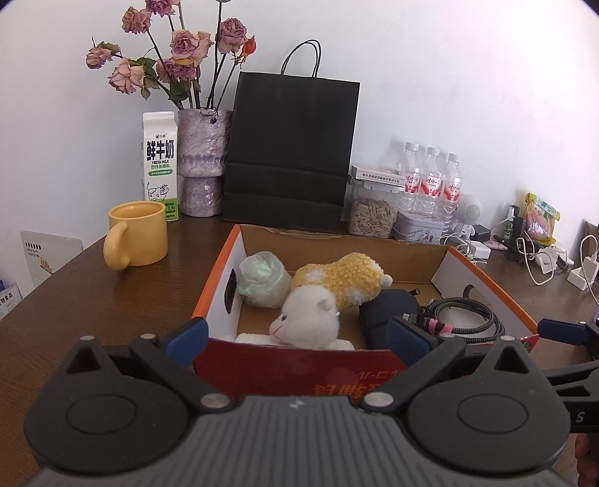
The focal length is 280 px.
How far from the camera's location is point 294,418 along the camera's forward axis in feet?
0.17

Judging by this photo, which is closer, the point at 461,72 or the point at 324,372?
the point at 324,372

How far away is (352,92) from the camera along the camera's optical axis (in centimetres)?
48.4

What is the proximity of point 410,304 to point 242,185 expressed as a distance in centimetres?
41.7

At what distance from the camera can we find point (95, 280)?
1.043 ft

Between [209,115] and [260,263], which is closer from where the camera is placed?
[260,263]

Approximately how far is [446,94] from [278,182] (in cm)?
50.0

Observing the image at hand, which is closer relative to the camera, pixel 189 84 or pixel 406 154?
pixel 189 84

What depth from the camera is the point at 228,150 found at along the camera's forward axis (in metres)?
0.54

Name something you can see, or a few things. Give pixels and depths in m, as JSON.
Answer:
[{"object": "yellow-and-white plush toy", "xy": [331, 286], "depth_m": 0.280}, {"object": "black paper bag", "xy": [292, 153], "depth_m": 0.544}, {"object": "pale green wad", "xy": [264, 279], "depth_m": 0.293}, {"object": "cardboard box", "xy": [299, 365], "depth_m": 0.175}, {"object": "vase", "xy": [202, 160], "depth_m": 0.537}, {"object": "yellow mug", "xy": [137, 233], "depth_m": 0.348}]

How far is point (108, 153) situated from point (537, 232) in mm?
1339

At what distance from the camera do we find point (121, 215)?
37.8 cm

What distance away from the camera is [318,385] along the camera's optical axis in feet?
0.61

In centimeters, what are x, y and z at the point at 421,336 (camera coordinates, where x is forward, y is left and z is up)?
(10.3, -5.1, -3.5)

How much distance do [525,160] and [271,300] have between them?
867 mm

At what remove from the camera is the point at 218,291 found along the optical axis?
0.776 feet

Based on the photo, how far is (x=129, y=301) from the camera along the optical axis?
0.29m

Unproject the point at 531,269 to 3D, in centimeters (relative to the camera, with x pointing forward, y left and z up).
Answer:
(55.4, -62.8, -5.2)
